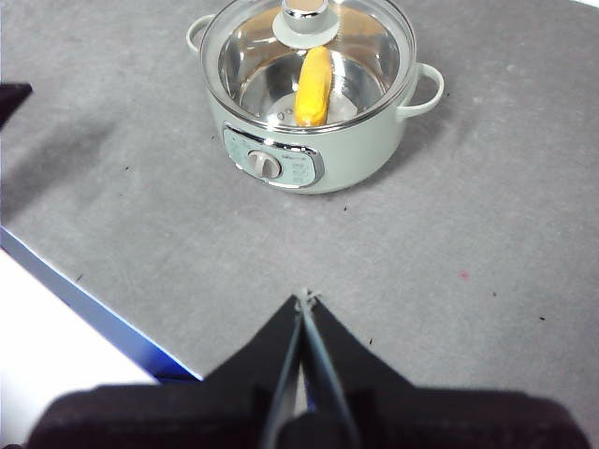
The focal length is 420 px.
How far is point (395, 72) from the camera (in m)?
0.471
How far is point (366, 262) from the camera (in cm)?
49.8
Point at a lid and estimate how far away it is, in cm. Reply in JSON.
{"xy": [253, 70], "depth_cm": 55.2}
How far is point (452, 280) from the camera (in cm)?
48.3
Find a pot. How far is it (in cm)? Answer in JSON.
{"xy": [256, 42], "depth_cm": 53.8}
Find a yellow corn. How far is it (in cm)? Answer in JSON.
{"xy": [313, 93], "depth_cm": 48.8}
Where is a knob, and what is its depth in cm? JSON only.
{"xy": [267, 167], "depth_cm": 47.2}
